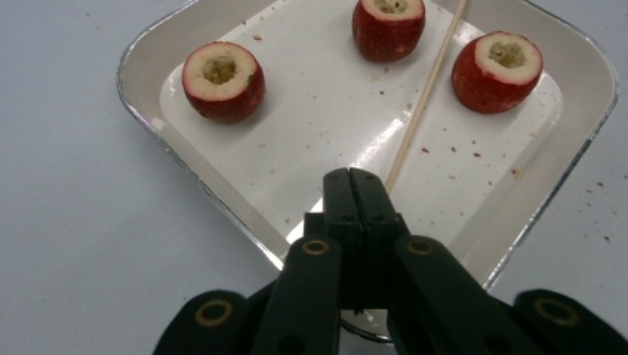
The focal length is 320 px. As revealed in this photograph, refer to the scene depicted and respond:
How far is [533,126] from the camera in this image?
0.429 feet

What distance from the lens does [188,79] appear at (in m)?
0.113

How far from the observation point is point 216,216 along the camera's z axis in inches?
4.54

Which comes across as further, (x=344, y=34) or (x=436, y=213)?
(x=344, y=34)

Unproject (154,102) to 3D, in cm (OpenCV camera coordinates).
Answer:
(-6.4, -3.0, 12.8)

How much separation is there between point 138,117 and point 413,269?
0.325ft

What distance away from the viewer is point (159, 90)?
0.432 ft

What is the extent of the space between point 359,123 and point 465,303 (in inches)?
3.43

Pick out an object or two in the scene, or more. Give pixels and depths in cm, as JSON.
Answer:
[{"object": "thin wooden skewer", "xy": [421, 104], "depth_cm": 13.3}]

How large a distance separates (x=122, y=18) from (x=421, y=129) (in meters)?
0.149

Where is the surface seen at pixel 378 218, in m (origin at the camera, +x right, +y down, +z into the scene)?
(0.015, 0.010, 0.077)

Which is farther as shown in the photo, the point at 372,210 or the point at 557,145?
the point at 557,145

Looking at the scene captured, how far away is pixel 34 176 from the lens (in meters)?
0.120

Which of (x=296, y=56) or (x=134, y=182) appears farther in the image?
(x=296, y=56)

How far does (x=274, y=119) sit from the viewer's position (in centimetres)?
12.9

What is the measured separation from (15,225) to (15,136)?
38 millimetres

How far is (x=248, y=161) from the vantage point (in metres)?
0.121

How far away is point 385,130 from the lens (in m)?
0.127
